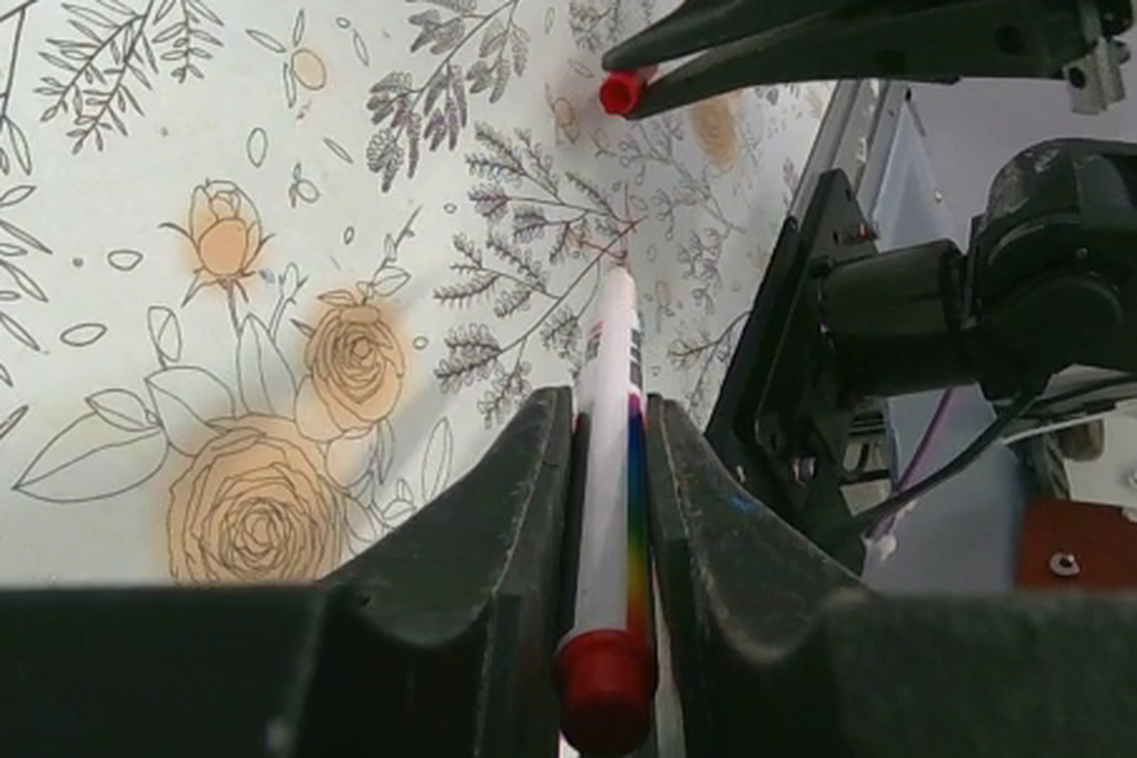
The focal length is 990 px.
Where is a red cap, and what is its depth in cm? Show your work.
Position in the image: (606, 676)
Edges: (606, 631), (606, 756)
Size in the image = 756 - 631 = 125 px
True size ~ 1.1 cm
Distance from the camera = focal length * true size / size in the image = 990 * 1.1 / 125 = 8.7 cm
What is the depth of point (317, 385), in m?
0.198
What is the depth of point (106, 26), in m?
0.174
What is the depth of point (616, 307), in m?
0.186
